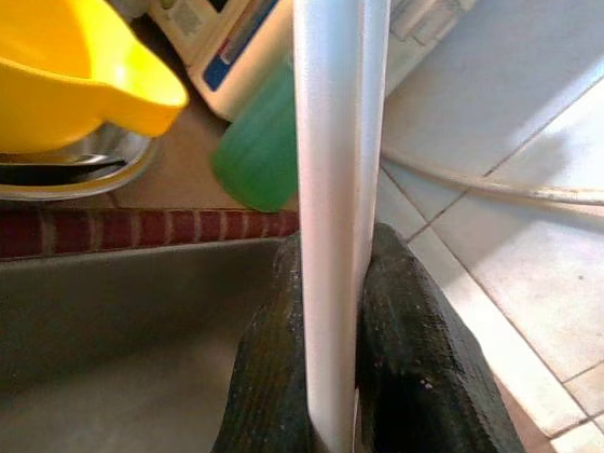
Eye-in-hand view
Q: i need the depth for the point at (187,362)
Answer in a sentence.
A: The camera sees the point at (187,362) at a depth of 328 millimetres.
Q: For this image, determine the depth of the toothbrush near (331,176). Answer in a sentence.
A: The distance between the lens and the toothbrush near (331,176) is 53 millimetres.
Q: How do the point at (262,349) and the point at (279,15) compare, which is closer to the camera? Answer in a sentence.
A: Between the point at (262,349) and the point at (279,15), the one more in the foreground is the point at (262,349).
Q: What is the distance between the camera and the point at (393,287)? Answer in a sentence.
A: In this image, the depth of the point at (393,287) is roughly 67 millimetres.
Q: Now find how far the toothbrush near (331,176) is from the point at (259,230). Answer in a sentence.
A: Going straight from the point at (259,230) to the toothbrush near (331,176) covers 224 millimetres.
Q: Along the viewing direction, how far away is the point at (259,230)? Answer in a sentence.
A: From the look of it, the point at (259,230) is 276 millimetres from the camera.
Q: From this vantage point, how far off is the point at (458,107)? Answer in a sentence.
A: The camera is separated from the point at (458,107) by 370 millimetres.
